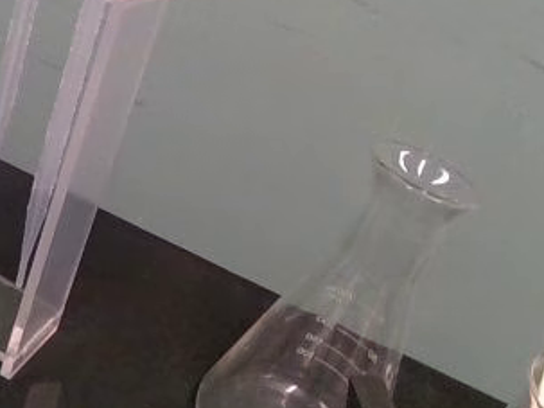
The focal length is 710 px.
Relative to the camera, the spot at (320, 317) sits at a depth of 28.5 cm.
Measured from the camera, the spot at (403, 101) is 64.9 cm away.
Between the spot at (196, 178) and the spot at (94, 135), the greater distance from the camera belongs to the spot at (196, 178).
The spot at (408, 186) is at a depth of 26.2 cm.
The distance between the lens and the spot at (315, 259) is 72.3 cm.
The distance from the spot at (94, 135) to the spot at (315, 259) is 47.9 cm.
